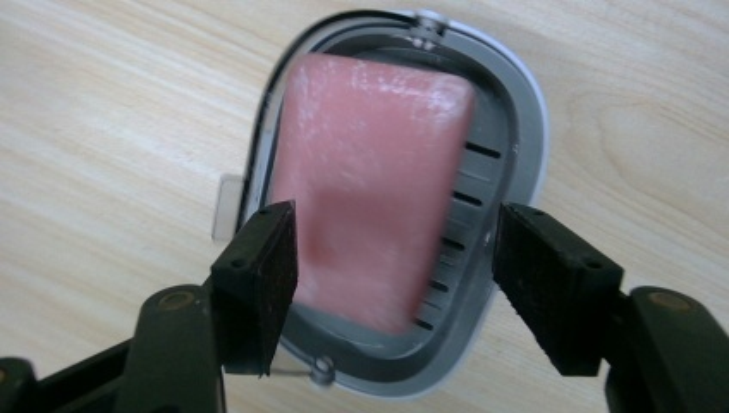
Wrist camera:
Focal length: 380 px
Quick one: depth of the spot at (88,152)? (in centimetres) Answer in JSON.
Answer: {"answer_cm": 18.2}
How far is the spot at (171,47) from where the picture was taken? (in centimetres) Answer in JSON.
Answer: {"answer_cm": 16.4}
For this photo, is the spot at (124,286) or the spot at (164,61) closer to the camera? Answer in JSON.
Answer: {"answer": "spot at (164,61)"}
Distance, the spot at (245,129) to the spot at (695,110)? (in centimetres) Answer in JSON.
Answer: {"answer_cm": 18.8}
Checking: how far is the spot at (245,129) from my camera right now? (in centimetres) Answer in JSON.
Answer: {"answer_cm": 17.1}
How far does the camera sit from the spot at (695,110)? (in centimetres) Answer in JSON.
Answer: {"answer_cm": 14.8}
